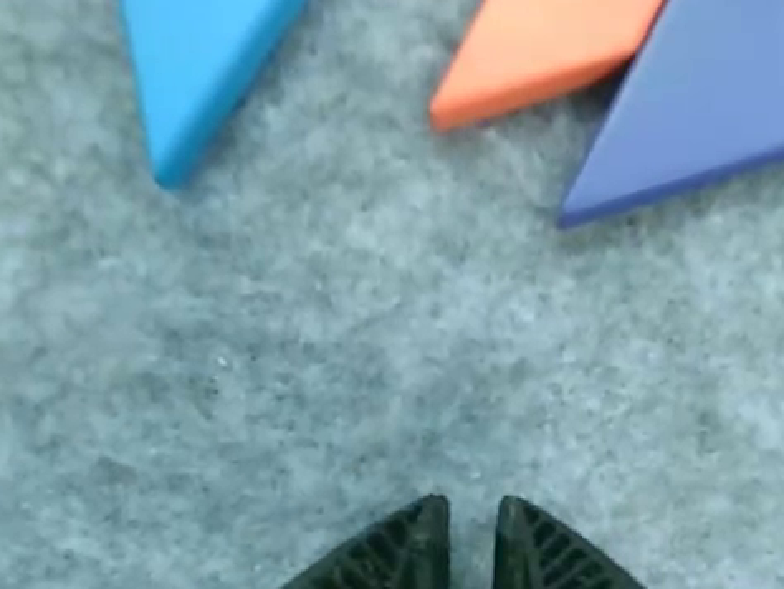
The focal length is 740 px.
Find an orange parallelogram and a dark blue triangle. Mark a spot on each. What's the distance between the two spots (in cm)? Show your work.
Orange parallelogram: at (553, 37), depth ≈ 11.5 cm
Dark blue triangle: at (710, 96), depth ≈ 11.4 cm
Difference across the image ≈ 2.6 cm
Depth difference = 11.5 - 11.4 = 0.1 cm
Straight-line distance = √(difference across the image² + depth difference²) = √(2.6² + 0.1²) = 2.6 cm
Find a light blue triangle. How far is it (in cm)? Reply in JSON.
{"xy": [197, 48], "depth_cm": 11.7}
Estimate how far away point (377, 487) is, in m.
0.12
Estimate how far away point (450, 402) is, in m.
0.12
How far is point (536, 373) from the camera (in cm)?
12.2
